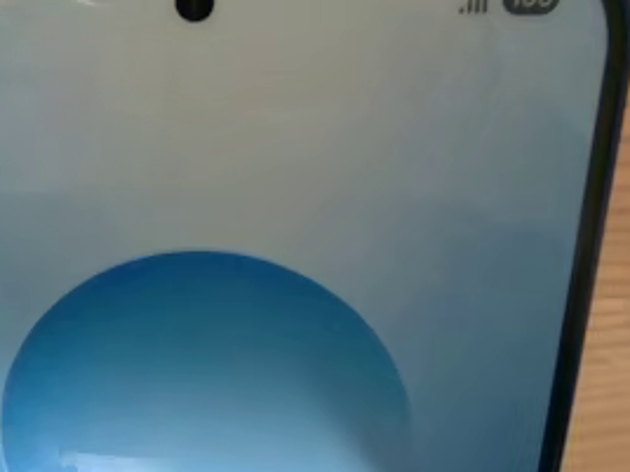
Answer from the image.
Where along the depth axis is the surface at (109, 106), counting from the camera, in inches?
2.8 inches
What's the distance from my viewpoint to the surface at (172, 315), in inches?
3.1 inches
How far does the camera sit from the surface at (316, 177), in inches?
3.0 inches
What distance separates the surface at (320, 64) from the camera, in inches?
2.9 inches
